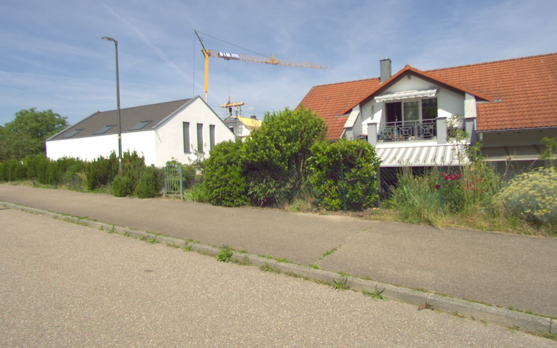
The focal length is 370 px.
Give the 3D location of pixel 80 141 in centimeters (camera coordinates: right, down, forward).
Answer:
(-1546, -249, 2787)

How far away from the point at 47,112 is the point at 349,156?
5351 cm

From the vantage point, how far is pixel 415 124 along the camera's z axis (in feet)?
51.6

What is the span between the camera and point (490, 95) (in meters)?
16.2

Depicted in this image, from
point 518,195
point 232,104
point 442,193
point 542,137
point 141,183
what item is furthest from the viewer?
point 232,104

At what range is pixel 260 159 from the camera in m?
9.78

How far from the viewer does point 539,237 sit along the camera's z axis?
5944 millimetres

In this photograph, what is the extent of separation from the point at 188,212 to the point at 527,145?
13.5 metres

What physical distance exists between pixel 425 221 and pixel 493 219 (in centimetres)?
111

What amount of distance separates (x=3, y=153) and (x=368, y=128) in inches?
1573

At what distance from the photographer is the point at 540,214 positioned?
6.20m

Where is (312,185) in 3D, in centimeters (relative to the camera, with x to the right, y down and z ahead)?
(88, 29, 944)

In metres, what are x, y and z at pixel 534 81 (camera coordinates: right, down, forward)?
(11.09, -3.91, 16.11)

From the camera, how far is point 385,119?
18.3 meters

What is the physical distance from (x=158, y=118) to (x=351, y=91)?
46.8 ft

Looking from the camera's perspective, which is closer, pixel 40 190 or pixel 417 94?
pixel 417 94

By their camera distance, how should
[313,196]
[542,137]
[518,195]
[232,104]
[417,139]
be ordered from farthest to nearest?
[232,104] → [417,139] → [542,137] → [313,196] → [518,195]

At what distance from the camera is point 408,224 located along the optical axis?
716 cm

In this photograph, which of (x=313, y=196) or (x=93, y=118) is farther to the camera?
(x=93, y=118)

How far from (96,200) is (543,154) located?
1547 centimetres

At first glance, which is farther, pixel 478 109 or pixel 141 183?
pixel 478 109

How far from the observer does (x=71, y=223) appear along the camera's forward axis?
9.36m

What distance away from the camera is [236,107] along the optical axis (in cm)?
4634
